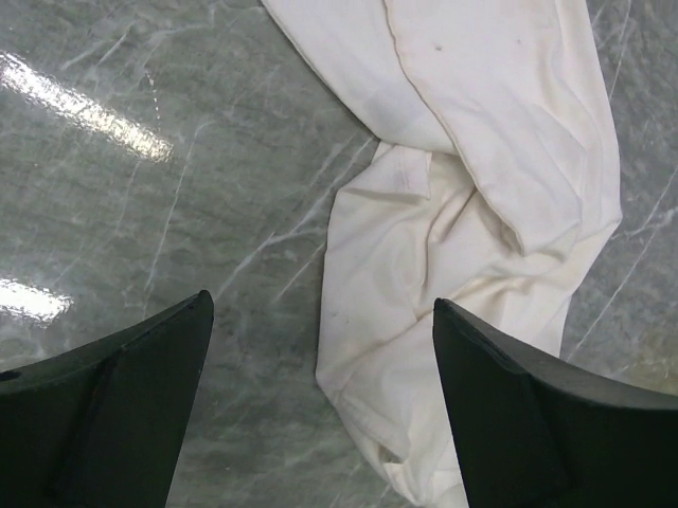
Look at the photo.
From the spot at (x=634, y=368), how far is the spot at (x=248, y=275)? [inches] 17.3 inches
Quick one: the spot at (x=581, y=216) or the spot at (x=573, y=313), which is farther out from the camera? The spot at (x=573, y=313)
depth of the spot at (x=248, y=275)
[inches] 9.7 inches
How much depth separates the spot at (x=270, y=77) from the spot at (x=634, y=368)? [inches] 8.1 inches
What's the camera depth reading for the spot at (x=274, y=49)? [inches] 9.4 inches
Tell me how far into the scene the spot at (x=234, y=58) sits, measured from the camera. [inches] 9.1 inches
